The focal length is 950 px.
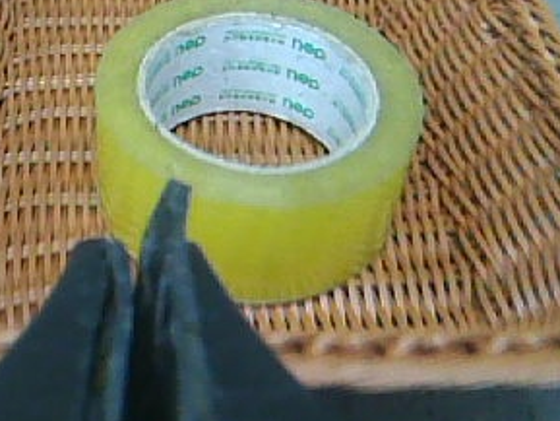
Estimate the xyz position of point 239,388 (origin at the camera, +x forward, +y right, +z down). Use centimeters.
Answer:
(7.9, -0.3, 1.4)

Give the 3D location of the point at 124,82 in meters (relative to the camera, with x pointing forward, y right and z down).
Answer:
(0.310, -0.051, -0.042)

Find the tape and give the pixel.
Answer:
(260,146)

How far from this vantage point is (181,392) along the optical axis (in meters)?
0.08

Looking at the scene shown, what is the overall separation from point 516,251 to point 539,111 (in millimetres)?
49

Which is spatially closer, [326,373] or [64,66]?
[326,373]

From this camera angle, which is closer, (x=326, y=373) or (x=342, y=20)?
(x=326, y=373)

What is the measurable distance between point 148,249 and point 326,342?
0.14 metres

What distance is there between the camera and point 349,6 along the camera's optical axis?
0.44 meters

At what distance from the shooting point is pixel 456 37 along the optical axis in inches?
15.13

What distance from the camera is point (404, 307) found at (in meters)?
0.33

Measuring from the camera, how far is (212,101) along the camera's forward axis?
0.37 meters

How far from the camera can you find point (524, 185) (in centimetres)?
33.7

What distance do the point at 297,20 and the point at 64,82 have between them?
106 millimetres

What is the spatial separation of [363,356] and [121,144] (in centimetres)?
9.8

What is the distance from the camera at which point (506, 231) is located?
33.8cm

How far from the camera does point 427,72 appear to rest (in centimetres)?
39.5

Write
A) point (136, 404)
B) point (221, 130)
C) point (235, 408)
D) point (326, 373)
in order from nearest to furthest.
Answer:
point (235, 408) → point (136, 404) → point (326, 373) → point (221, 130)
